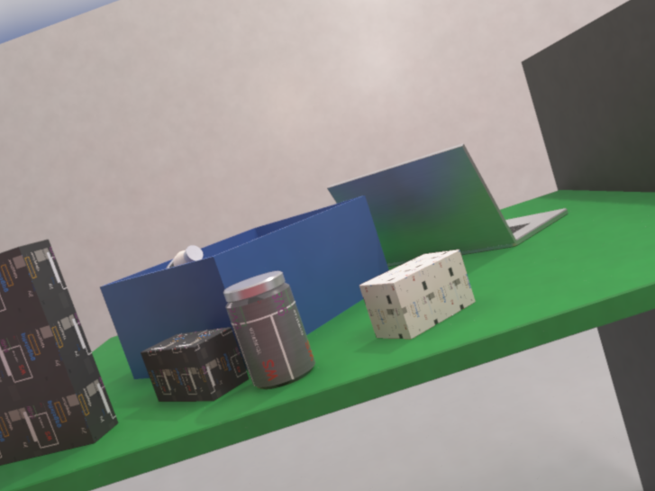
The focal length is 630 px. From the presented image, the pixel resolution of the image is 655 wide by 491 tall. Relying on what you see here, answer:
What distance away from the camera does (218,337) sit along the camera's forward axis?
81.9 centimetres

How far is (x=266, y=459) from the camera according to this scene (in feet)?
9.233

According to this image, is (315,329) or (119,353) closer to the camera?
(315,329)

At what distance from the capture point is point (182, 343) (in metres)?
0.832

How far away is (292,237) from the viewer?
100.4cm

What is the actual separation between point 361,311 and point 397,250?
0.314 meters

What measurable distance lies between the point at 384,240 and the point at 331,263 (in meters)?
0.277

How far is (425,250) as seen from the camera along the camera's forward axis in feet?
4.156

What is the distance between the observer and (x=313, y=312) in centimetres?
100.9

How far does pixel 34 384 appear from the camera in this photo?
30.91 inches

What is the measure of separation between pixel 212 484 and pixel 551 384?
4.993 ft

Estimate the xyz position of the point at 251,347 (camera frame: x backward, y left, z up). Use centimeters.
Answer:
(-76.0, 9.2, -12.4)

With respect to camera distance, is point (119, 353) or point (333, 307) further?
point (119, 353)

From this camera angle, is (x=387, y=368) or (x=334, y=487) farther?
(x=334, y=487)

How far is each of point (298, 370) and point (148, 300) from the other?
1.116 feet

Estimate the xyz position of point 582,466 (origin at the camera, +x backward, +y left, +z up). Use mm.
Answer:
(-1995, -804, -697)

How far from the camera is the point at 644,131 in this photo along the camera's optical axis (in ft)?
3.881
